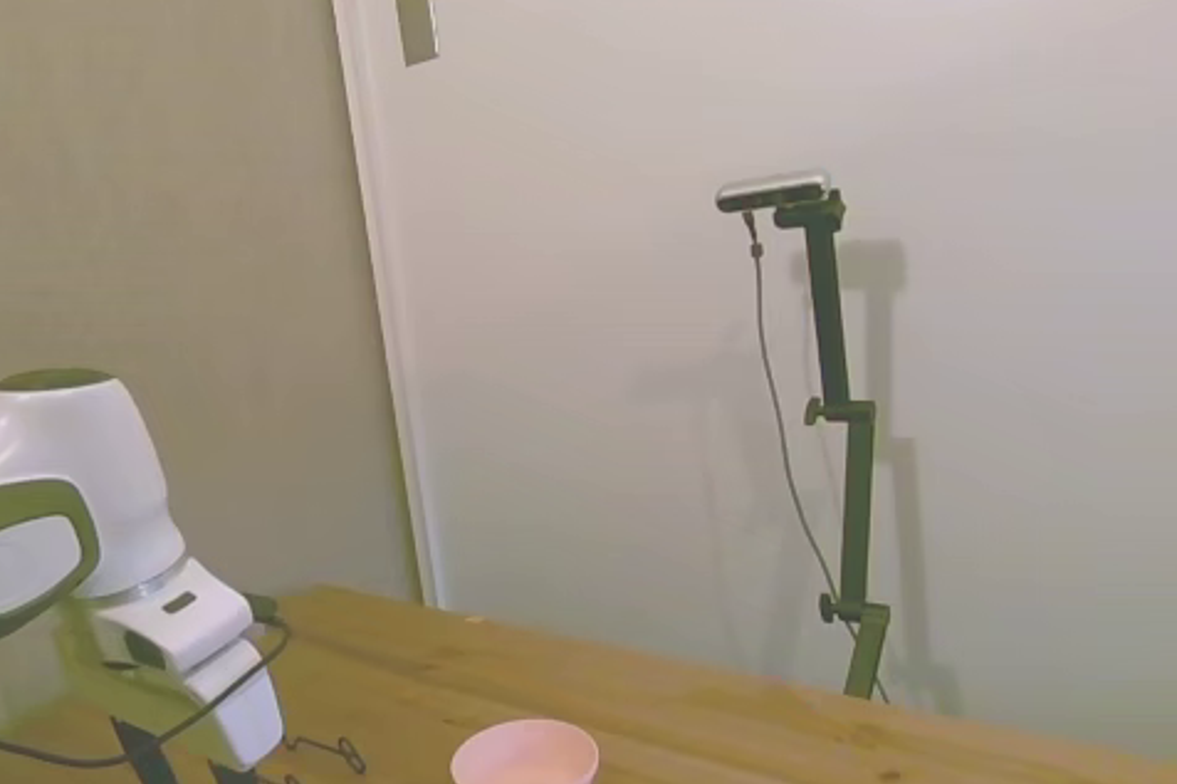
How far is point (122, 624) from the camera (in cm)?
58.9
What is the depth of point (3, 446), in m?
0.539
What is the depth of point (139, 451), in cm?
58.9
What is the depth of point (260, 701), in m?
0.608
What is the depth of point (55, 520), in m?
0.535
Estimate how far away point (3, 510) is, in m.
0.516
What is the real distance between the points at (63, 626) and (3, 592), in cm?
17.5
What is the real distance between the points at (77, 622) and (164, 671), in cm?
6.4
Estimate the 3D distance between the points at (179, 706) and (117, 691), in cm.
7.5
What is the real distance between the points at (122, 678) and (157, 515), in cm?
13.3
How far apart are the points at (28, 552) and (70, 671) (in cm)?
21.3
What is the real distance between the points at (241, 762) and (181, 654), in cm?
8.5
